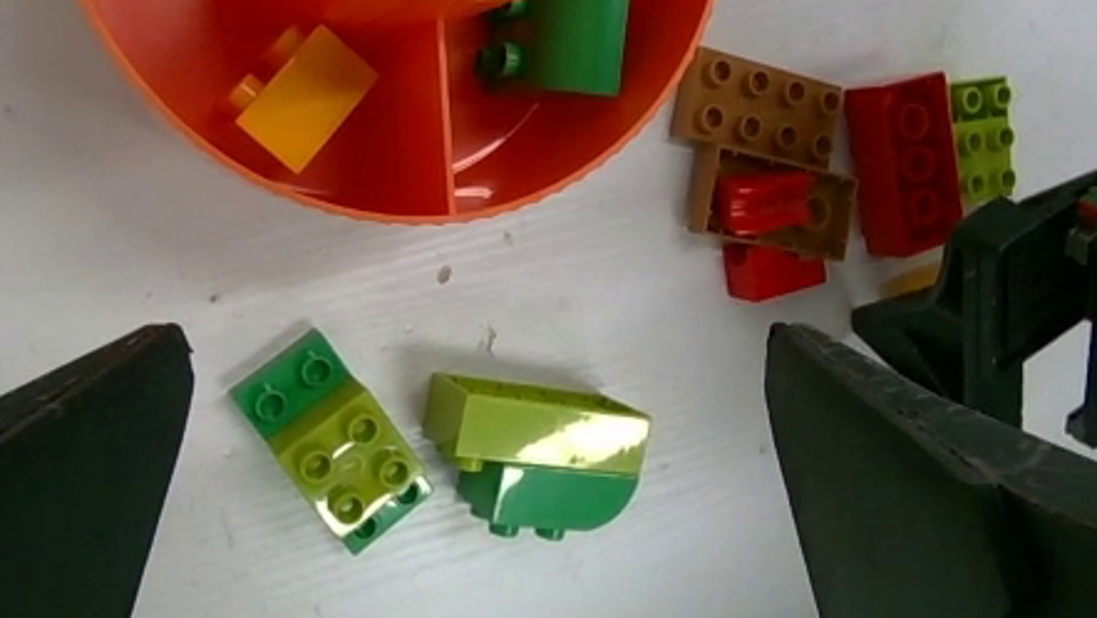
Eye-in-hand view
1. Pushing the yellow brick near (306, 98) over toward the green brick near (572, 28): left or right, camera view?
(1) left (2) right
(2) right
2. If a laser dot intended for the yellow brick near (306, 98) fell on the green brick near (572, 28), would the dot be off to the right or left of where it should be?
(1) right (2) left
(1) right
